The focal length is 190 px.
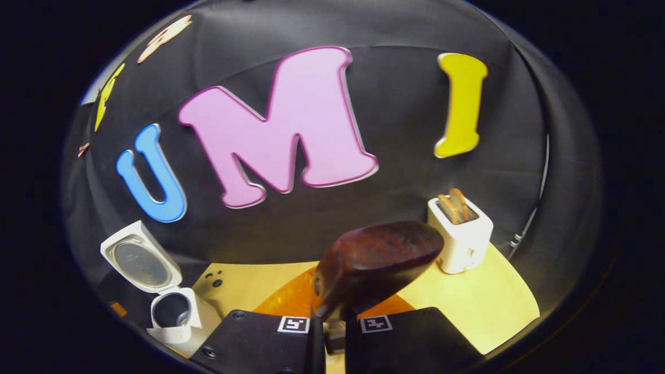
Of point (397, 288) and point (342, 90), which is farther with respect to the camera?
point (342, 90)

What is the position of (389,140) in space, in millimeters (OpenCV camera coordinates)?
(113, -103, 341)

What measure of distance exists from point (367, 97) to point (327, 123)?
92 mm

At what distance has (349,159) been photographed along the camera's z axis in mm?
344

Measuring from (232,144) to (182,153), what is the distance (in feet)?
0.458

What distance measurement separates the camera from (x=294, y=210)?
0.415 metres

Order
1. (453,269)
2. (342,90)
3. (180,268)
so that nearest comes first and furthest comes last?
(342,90), (453,269), (180,268)

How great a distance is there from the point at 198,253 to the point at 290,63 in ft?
2.518

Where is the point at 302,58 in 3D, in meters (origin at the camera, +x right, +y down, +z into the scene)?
(-0.048, -0.246, 0.235)

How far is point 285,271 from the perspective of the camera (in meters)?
0.557

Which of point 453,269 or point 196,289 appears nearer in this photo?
point 453,269

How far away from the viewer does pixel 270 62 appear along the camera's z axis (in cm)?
23.3

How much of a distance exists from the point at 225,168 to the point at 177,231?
1.315ft

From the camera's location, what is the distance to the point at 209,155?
0.307m

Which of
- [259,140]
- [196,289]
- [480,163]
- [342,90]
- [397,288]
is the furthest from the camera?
[196,289]

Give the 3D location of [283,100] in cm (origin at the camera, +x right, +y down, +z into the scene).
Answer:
(-8.2, -16.6, 27.2)

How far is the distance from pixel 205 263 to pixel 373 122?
0.875m

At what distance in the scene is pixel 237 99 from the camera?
0.259 meters

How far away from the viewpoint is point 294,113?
0.286m

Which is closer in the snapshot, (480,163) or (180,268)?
(480,163)

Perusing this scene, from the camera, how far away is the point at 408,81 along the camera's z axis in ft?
0.895

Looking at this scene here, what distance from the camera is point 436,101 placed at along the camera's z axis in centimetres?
29.6

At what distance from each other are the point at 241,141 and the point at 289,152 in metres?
0.094
